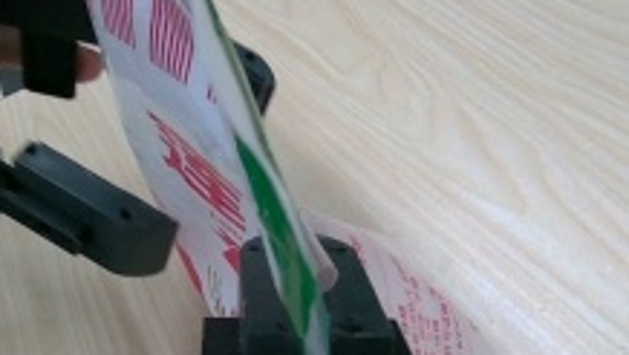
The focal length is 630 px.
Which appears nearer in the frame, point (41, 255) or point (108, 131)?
point (41, 255)

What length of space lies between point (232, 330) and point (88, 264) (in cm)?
22.1

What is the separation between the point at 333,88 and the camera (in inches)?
13.62

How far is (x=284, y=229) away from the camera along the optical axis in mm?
81

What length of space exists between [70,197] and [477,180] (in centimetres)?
19.5

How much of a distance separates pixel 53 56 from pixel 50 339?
0.130 metres

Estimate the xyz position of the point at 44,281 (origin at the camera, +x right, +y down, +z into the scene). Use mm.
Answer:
(-130, 50, 286)

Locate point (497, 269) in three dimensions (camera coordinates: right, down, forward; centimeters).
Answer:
(7.1, 3.7, 25.5)

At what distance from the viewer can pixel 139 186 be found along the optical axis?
319mm

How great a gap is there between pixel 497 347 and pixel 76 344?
0.173 metres

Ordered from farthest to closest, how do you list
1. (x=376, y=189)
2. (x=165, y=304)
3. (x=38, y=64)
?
1. (x=376, y=189)
2. (x=165, y=304)
3. (x=38, y=64)

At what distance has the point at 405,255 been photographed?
0.266 m

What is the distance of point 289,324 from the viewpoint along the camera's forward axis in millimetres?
81

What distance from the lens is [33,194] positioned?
0.142m

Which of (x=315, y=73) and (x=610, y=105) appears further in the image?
(x=315, y=73)

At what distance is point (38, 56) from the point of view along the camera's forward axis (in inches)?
8.04

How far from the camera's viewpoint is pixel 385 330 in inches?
3.22

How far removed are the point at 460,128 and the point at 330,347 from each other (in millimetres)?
244

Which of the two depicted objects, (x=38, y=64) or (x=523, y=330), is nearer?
(x=38, y=64)

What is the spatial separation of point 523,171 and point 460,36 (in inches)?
4.03

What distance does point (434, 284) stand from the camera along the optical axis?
254 mm

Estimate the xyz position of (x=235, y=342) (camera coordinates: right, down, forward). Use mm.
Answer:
(-11, 24, 88)

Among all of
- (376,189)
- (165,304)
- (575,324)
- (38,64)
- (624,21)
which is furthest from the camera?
(624,21)
